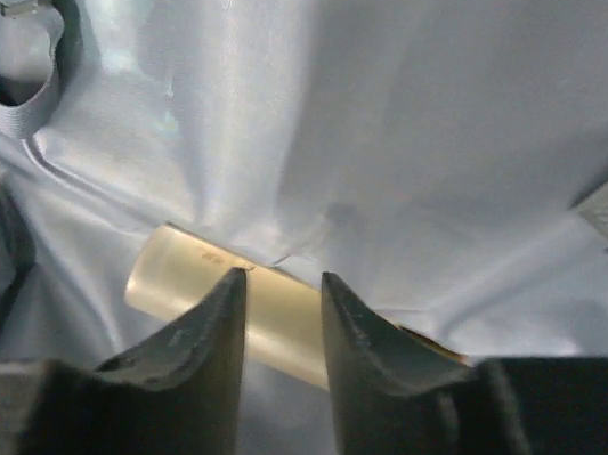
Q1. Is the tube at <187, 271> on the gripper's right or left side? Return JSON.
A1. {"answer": "left"}

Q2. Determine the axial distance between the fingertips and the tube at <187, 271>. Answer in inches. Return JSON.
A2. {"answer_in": 1.4}

